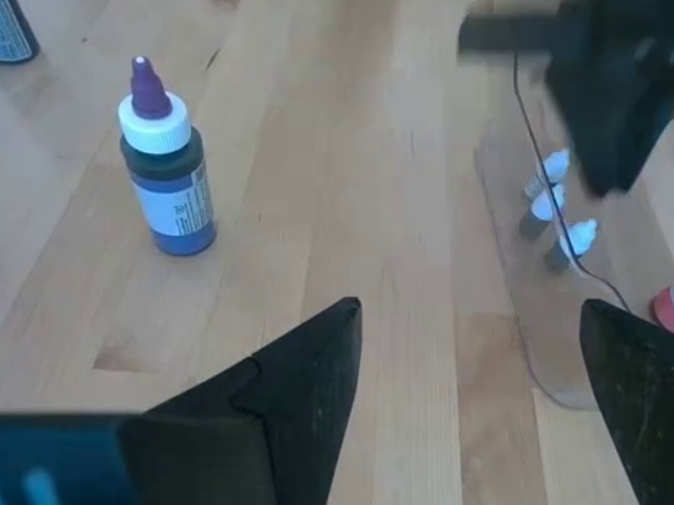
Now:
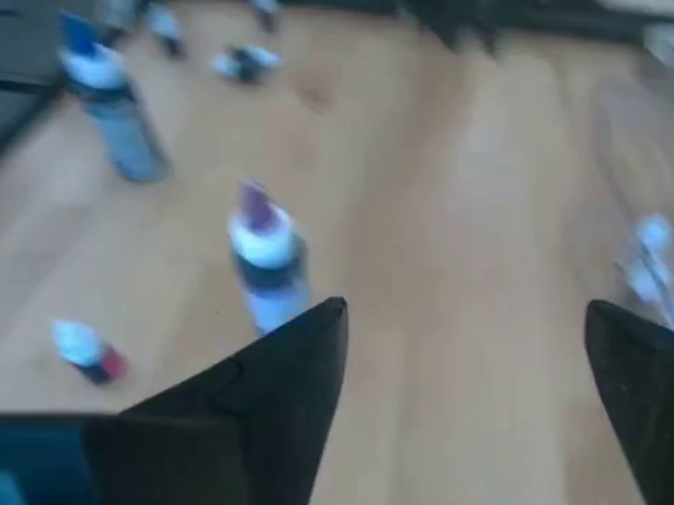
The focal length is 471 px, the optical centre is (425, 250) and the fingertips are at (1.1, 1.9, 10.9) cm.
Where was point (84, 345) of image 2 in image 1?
out of view
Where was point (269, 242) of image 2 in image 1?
[160, 126]
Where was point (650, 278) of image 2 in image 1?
[551, 206]
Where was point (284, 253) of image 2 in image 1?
[177, 138]
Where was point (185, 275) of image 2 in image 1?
[63, 172]
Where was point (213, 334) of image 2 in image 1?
[97, 236]
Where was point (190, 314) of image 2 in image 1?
[69, 214]
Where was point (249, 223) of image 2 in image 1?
[136, 103]
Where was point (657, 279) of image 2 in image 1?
[556, 206]
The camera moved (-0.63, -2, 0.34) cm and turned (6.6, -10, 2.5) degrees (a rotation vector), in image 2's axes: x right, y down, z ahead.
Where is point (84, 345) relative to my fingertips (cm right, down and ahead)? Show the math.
Same point in image 1: out of view, so can't triangulate
Depth by eye ~ 23.3 cm
Right of the camera ~ -17.1 cm
Down from the camera ~ 4.8 cm
Offset = (right, down, depth) - fingertips = (-17.1, 4.8, 23.3) - (1.1, 1.9, 10.9) = (-18.2, 2.9, 12.4) cm
Between the fingers? no
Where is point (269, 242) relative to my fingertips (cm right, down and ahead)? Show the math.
Same point in image 1: (160, 126)
Lens distortion: small
Without the rotation = (160, 126) rotated by (-6.6, 10, -2.5) degrees = (260, 199)
Parallax in y = 199 - 242 = -43 px
Pixels from centre = 199 - 250 = -51 px
Depth = (focal length * move down - pixels from centre * move ahead) / parallax = (471 * (-2) - (-51) * 0.34) / (-43) = (-942 - (-17.34)) / (-43) = -924.66 / (-43) = 21.5 cm
Right of the camera = (x - centre x) * depth / focal length = (269 - 425) * 21.5 / 471 = -7.1 cm
Down from the camera = (y - centre y) * depth / focal length = (242 - 250) * 21.5 / 471 = -0.4 cm
Offset = (right, down, depth) - fingertips = (-7.1, -0.4, 21.5) - (1.1, 1.9, 10.9) = (-8.2, -2.3, 10.6) cm
Between the fingers? no
